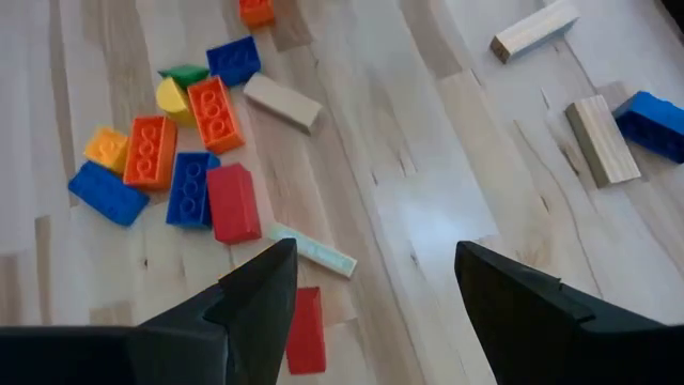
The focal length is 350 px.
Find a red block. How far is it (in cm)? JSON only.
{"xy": [229, 180], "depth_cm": 28.3}
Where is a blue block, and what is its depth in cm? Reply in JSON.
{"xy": [120, 202], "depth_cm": 29.7}
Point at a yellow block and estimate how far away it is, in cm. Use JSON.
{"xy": [105, 151], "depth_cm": 31.0}
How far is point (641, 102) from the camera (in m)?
0.267
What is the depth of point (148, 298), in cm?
29.4
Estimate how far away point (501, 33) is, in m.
0.312
